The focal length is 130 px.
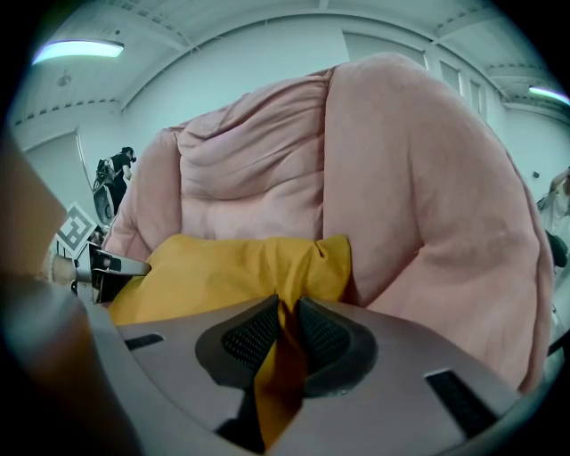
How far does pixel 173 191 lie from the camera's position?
27.7 cm

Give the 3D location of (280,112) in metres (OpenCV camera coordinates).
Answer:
(-0.008, -0.175, 0.171)

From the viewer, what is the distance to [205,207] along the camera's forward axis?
258 millimetres

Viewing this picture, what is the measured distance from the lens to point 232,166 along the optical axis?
0.208 m

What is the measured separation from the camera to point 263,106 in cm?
17.6

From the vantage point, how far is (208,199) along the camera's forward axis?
0.254 meters

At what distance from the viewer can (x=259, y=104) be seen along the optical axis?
0.580 feet

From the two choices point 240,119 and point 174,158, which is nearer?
point 240,119

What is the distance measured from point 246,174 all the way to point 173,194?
22.9cm

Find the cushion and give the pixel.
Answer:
(223, 267)

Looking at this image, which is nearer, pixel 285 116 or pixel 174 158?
pixel 285 116

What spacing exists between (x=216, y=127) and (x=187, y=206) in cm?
18.4

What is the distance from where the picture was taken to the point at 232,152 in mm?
200

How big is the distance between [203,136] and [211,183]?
103 millimetres

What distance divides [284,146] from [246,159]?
0.214 feet

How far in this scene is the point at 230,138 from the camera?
0.641 ft

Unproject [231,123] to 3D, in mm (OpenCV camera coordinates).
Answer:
(-95, -182, 194)
